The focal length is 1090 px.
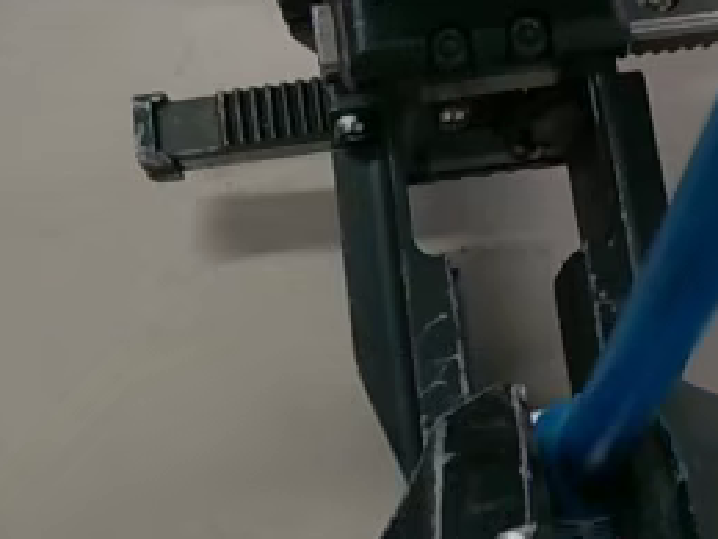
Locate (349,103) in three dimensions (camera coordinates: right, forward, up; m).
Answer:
(-0.001, 0.148, 0.022)

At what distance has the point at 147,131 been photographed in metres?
0.184

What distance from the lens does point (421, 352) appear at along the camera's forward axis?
0.140 meters

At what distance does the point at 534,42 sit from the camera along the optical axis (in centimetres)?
13.3

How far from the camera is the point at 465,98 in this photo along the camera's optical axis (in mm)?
145

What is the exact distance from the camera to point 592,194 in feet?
0.482

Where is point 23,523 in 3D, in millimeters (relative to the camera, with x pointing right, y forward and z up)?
(-51, 171, -39)

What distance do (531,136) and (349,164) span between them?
2.6cm

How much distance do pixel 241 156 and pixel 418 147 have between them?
0.039 m

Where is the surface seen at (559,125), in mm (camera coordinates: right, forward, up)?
(28, 152, 20)

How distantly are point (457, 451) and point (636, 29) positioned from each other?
0.094 m

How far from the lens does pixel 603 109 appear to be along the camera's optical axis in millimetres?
143

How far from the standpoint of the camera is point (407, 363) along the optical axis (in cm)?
14.1

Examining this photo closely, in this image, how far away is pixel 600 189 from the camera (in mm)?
145

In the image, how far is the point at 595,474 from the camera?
83 mm
